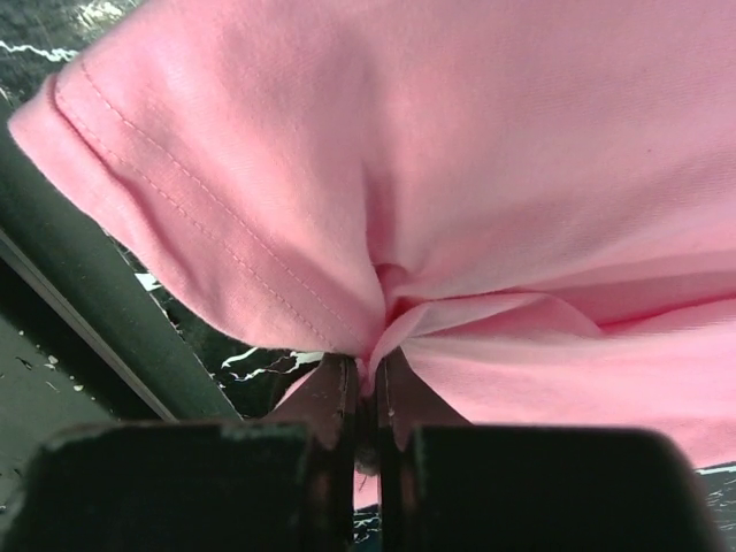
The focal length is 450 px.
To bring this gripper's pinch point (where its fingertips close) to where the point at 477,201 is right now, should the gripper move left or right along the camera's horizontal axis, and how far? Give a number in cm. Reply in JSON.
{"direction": "right", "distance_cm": 2.9}

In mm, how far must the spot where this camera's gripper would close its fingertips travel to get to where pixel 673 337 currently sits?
105

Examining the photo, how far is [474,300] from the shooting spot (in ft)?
0.444

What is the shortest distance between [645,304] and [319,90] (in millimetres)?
126

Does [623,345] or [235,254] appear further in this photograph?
[623,345]

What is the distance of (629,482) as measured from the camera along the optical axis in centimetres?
3.1

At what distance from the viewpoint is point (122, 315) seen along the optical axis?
13.9cm

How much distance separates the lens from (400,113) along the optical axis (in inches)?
3.92

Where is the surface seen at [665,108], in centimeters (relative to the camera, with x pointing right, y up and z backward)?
(6.8, 4.0, -10.3)

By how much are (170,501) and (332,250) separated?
85 mm

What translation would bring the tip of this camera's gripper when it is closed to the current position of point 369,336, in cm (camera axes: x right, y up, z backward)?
(0.1, 0.4, 2.6)

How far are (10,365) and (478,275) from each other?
0.152 meters

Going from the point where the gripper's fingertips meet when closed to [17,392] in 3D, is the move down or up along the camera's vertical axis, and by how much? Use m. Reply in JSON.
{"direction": "down", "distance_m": 0.019}

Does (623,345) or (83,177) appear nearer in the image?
(83,177)

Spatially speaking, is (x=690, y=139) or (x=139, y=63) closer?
(x=139, y=63)

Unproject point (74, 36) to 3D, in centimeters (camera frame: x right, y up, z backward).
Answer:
(-5.7, 4.7, -8.6)

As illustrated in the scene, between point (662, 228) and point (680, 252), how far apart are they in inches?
0.77

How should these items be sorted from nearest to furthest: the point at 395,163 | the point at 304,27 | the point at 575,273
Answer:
1. the point at 304,27
2. the point at 395,163
3. the point at 575,273

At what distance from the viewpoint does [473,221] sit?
0.387 feet

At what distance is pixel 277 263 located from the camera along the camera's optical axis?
112 mm

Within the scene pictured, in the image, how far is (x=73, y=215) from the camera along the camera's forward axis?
11.4 cm

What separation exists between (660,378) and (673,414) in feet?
0.113

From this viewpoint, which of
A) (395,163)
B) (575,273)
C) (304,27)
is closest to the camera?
(304,27)

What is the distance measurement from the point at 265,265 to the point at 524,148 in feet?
0.226

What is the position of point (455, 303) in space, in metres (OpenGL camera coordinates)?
(0.025, -0.007, -0.134)

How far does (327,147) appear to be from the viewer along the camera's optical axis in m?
0.099

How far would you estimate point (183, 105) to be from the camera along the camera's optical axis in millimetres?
90
